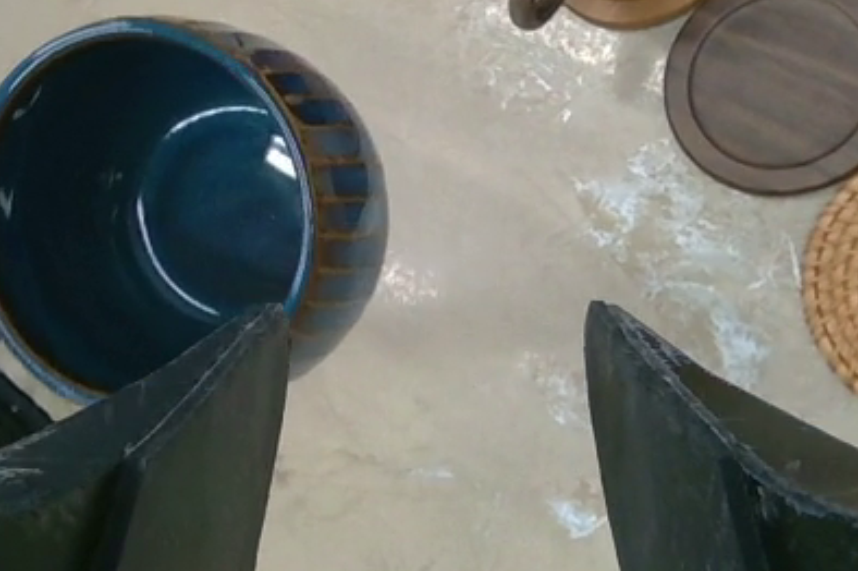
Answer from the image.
<question>sideways move needed to align with the dark coaster at (787, 75)? A rough figure will do.</question>
<answer>right: 14 cm</answer>
<question>Measure the gap from the fingertips to the dark blue cup at (173, 175). A rough figure will do.</question>
<answer>8 cm</answer>
<question>How far is it, along the gripper's heading, from the fingertips to the dark coaster at (787, 75)? A rough figure will do.</question>
<answer>17 cm</answer>
<question>The plain wood coaster at (613, 1), relative to the gripper: left side or right side?</question>
<answer>right</answer>
<question>How far in the gripper's pointing direction does the plain wood coaster at (613, 1) lie beyond the fingertips? A rough figure will do.</question>
<answer>22 cm</answer>
